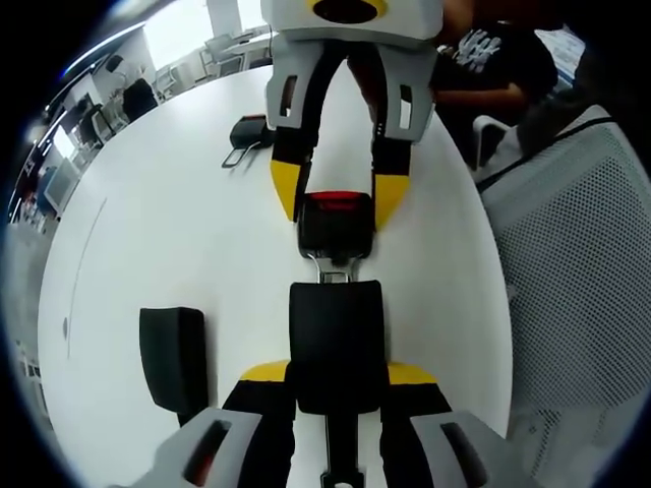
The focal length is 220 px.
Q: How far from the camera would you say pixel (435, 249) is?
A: approx. 5.9 inches
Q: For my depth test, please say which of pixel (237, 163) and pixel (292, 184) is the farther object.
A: pixel (237, 163)
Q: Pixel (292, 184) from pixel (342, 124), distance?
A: approx. 5.3 inches
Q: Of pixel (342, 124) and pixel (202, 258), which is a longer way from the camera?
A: pixel (342, 124)
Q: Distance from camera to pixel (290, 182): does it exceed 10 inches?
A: no
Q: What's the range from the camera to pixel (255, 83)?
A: approx. 11.6 inches
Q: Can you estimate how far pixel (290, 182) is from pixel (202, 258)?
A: approx. 3.7 inches
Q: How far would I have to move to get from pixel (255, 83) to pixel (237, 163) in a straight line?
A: approx. 10.6 inches
